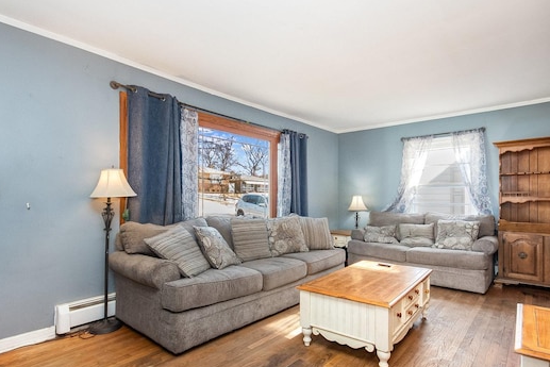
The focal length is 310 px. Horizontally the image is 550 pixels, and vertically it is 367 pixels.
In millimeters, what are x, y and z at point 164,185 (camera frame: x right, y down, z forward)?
(-1148, 25, 3276)

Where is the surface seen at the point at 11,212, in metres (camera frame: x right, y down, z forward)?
(-2.01, 0.22, 2.41)

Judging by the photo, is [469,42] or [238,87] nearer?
[469,42]

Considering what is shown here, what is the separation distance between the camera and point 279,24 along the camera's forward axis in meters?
2.45

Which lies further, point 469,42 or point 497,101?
point 497,101

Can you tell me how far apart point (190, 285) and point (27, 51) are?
225 centimetres

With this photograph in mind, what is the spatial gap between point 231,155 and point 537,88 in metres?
3.84

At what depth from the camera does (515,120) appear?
174 inches

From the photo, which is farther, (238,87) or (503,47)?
(238,87)

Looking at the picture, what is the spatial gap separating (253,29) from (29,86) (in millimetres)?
1835

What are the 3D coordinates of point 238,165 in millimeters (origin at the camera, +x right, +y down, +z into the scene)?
(-496, -245, 4332)

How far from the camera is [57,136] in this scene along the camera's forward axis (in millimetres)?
2661

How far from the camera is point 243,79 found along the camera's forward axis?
3.57 m

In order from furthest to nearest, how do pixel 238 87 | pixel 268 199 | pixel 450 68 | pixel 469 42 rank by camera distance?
pixel 268 199, pixel 238 87, pixel 450 68, pixel 469 42

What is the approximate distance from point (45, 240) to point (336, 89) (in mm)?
3369

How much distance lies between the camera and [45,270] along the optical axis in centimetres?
256

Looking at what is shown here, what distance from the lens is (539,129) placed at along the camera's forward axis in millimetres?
4227

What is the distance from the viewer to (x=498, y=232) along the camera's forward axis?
4.02m

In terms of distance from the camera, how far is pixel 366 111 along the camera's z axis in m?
4.84

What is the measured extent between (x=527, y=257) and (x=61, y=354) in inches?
194

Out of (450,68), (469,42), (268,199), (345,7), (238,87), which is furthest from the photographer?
(268,199)

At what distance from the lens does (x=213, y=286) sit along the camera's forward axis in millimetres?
2403

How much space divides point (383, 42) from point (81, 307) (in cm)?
346
